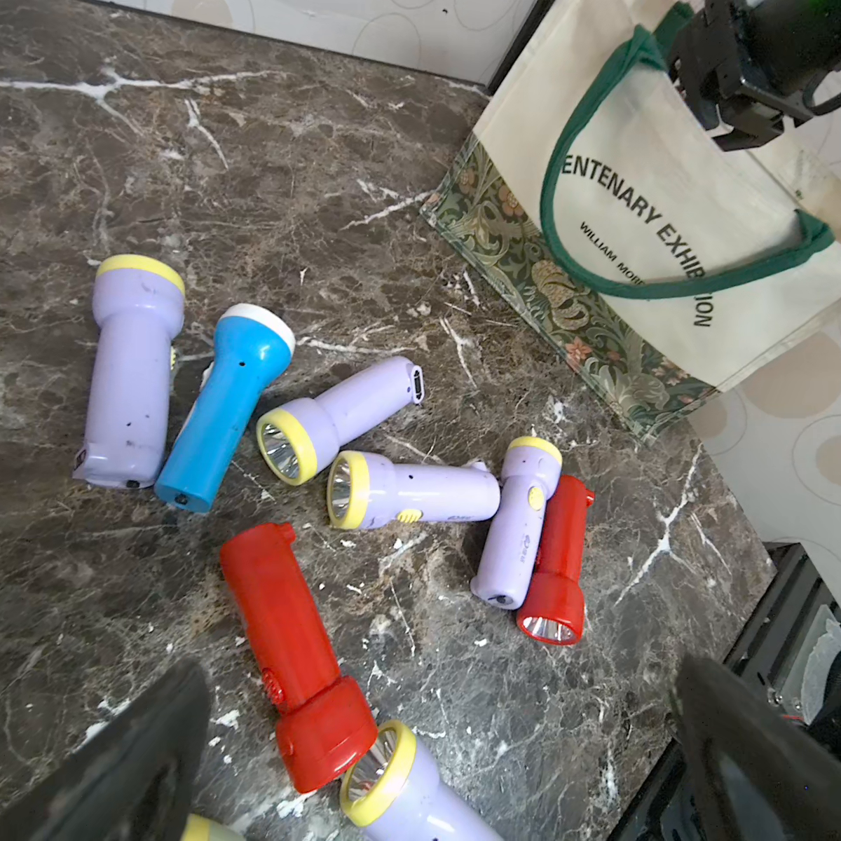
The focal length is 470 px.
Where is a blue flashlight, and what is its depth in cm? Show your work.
Pixel: (253, 337)
Edge pixels: (188, 510), (266, 310)
Size in pixels = √((266 − 188)² + (510 − 310)²) = 215 px
Real size ≈ 11.7 cm
Depth = focal length × real size / size in pixels = 470 × 11.7 / 215 = 25.6 cm
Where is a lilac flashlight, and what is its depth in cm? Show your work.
Pixel: (533, 460)
Edge pixels: (495, 605), (540, 439)
Size in pixels = √((540 − 495)² + (605 − 439)²) = 172 px
Real size ≈ 12.1 cm
Depth = focal length × real size / size in pixels = 470 × 12.1 / 172 = 33.1 cm
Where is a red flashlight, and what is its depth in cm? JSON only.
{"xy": [328, 728], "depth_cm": 22.4}
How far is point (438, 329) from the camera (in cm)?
42.8
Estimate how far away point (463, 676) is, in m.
0.31
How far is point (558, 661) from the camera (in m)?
0.35
